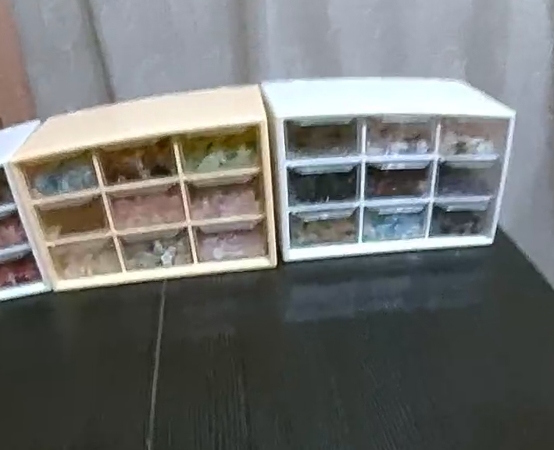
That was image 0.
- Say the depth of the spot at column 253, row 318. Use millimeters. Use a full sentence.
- The depth of the spot at column 253, row 318 is 313 mm.
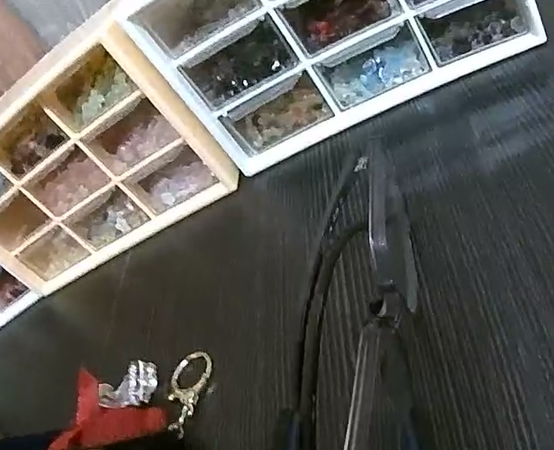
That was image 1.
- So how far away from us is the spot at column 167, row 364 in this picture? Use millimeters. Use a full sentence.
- The depth of the spot at column 167, row 364 is 233 mm.
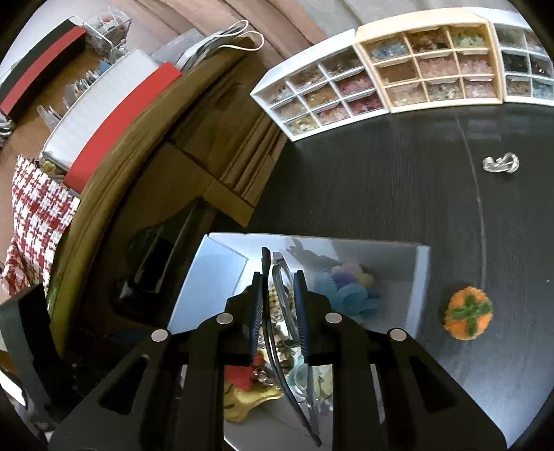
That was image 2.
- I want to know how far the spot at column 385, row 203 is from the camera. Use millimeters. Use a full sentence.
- The z-distance from the camera to the spot at column 385, row 203 is 189 mm.
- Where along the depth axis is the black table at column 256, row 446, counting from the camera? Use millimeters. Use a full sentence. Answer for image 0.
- The black table at column 256, row 446 sits 223 mm from the camera.
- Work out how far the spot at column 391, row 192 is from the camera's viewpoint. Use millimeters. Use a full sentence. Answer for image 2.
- By my estimate, the spot at column 391, row 192 is 190 mm from the camera.
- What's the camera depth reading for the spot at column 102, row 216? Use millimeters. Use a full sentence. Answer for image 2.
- The distance from the camera to the spot at column 102, row 216 comes out to 185 mm.
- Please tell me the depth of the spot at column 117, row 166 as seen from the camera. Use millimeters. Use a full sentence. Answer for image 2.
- Seen from the camera, the spot at column 117, row 166 lies at a depth of 198 mm.
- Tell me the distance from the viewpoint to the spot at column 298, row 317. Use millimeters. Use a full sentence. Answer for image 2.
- From where the picture was taken, the spot at column 298, row 317 is about 86 mm away.
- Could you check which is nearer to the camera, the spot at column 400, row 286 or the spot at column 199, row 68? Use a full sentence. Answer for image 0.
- In the depth comparison of the spot at column 400, row 286 and the spot at column 199, row 68, the closer one is the spot at column 400, row 286.
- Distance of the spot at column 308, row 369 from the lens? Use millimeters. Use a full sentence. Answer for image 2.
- The estimated depth of the spot at column 308, row 369 from the camera is 127 mm.
